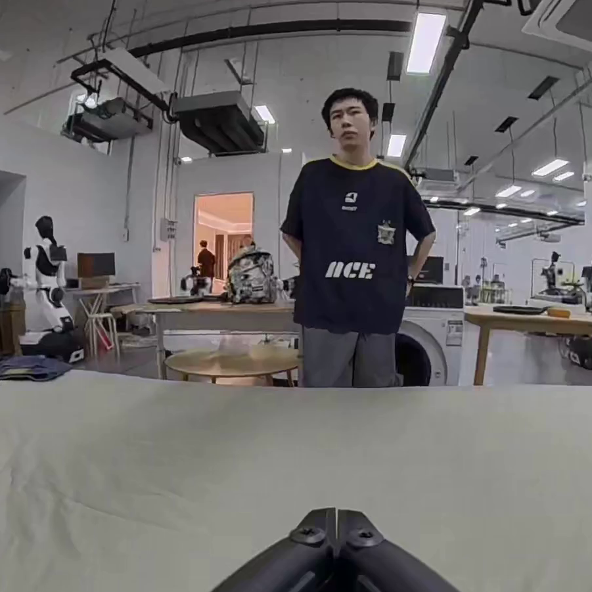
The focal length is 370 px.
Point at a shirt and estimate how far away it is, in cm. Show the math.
Location: (351, 217)
Edge pixels: (282, 225), (407, 264)
Size in pixels = sqrt((407 - 282)**2 + (264 - 225)**2) = 131 px
Actual size ~ 48.5 cm
Depth = focal length * actual size / size in pixels = 370 * 48.5 / 131 = 137.0 cm
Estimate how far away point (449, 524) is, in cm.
42.3
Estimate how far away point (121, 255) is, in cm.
553.2
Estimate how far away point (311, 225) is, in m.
1.269
